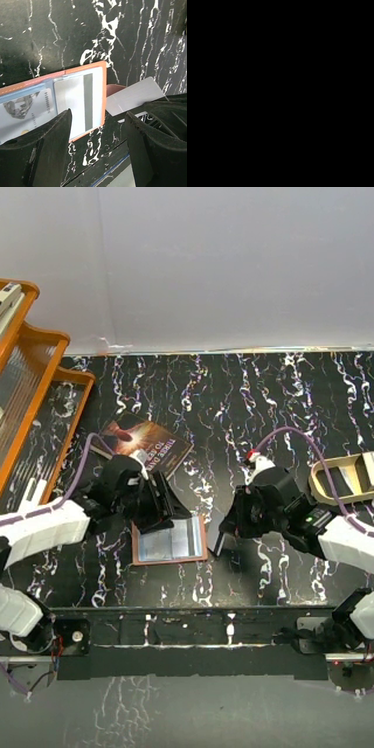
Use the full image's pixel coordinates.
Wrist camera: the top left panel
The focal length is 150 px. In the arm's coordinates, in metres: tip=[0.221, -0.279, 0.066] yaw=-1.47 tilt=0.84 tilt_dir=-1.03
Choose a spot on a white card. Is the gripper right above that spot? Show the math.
White card: at (135, 97)
Where the gripper would land: (72, 97)
Error right in the picture ~ 0.073 m
Error up in the picture ~ -0.015 m
Picture right, in the arm's axes = (cos(yaw), sin(yaw)) = (cos(-1.47), sin(-1.47)) = (0.101, -0.995)
Picture up, in the arm's axes = (-sin(yaw), cos(yaw)) = (0.995, 0.101)
Move = error right * picture right + error up * picture up = 0.073 * (0.101, -0.995) + (-0.015) * (0.995, 0.101) = (-0.008, -0.074) m
New position = tip + move = (0.221, -0.279) + (-0.008, -0.074) = (0.213, -0.353) m
Distance to move = sqrt((-0.008)**2 + (-0.074)**2) = 0.074 m
Lined up (within 0.02 m)? 0.074 >= 0.02, so no
